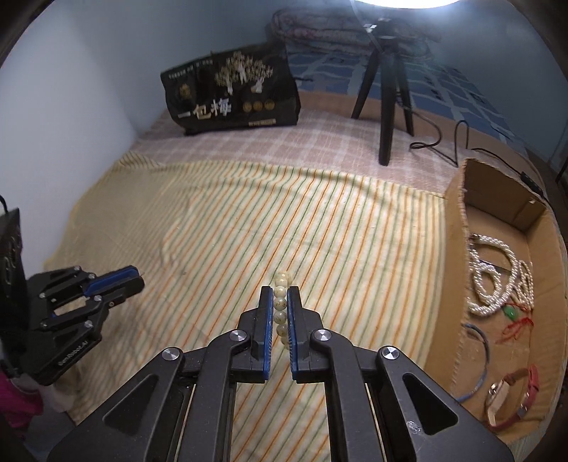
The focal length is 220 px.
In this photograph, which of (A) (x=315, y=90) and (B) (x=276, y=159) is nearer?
(B) (x=276, y=159)

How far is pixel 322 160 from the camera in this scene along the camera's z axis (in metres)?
0.271

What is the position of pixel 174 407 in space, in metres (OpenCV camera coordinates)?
(-0.033, 0.053, 0.047)

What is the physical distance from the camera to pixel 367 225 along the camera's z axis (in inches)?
8.19

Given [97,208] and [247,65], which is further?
[97,208]

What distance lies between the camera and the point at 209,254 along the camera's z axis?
22.2 cm

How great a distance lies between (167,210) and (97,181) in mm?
280

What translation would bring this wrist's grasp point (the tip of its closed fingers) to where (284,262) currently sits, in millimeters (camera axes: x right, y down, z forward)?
(4, -12, 74)

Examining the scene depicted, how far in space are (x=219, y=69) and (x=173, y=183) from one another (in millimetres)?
201

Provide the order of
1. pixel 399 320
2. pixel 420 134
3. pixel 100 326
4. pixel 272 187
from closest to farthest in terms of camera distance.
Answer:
pixel 100 326 → pixel 399 320 → pixel 272 187 → pixel 420 134

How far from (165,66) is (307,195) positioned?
57.2 centimetres

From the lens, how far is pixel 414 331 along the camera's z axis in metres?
0.147

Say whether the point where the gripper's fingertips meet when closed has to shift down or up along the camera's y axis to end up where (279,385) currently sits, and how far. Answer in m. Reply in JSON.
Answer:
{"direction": "down", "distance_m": 0.083}

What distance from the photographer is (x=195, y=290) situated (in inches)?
7.98

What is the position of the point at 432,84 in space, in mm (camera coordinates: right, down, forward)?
(528, -524, 471)

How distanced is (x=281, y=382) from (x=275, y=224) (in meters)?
0.152

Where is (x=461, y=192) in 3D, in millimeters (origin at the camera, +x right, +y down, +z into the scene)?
(157, -38, 137)

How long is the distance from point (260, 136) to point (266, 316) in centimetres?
30.7

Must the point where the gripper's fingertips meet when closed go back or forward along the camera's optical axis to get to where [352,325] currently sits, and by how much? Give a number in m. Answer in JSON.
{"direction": "forward", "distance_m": 0.033}

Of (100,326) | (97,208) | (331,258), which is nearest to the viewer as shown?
(100,326)

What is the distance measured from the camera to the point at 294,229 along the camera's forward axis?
0.220 metres

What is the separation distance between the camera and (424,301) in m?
0.158

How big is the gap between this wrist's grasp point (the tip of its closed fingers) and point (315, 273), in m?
0.072

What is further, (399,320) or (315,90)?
(315,90)

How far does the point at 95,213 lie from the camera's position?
0.301 meters

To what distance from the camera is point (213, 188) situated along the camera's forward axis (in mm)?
271

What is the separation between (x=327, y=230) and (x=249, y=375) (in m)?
0.169
